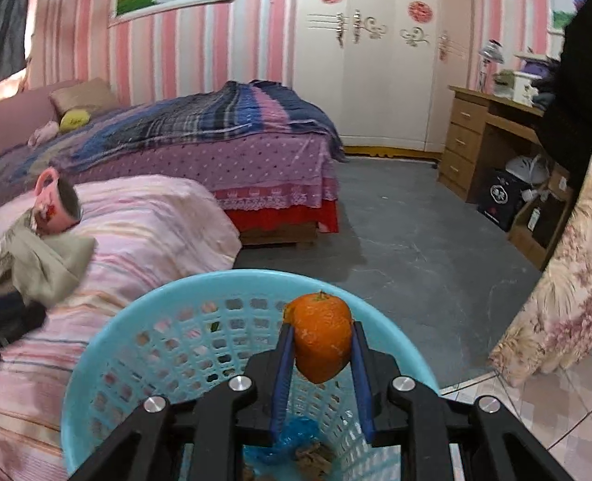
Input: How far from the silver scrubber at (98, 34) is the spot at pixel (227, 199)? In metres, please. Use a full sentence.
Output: I don't see the silver scrubber anywhere in the frame.
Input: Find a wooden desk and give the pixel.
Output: (481, 136)
